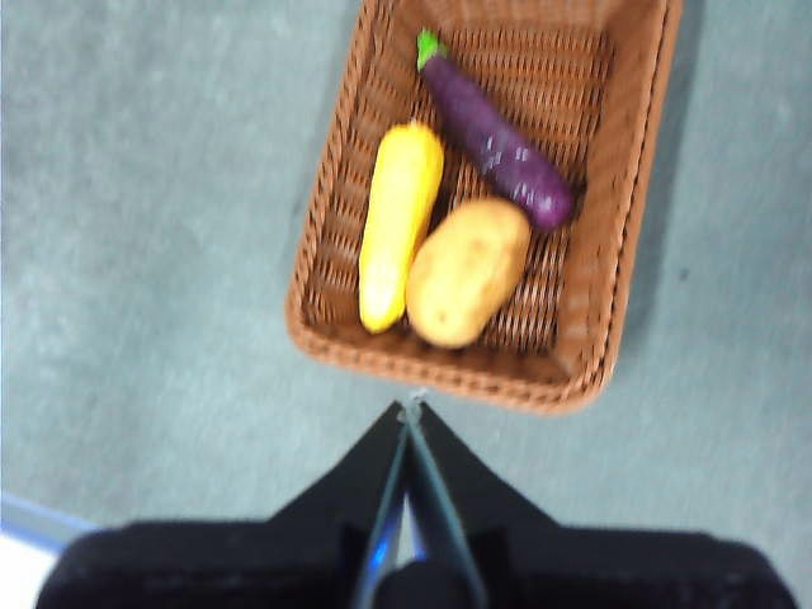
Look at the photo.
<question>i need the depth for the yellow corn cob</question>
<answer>35.4 centimeters.</answer>
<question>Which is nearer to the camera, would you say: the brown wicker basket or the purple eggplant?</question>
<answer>The purple eggplant.</answer>
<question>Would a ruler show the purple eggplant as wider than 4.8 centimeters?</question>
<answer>No.</answer>
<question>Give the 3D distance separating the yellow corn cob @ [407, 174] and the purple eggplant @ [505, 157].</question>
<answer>6.0 centimeters.</answer>
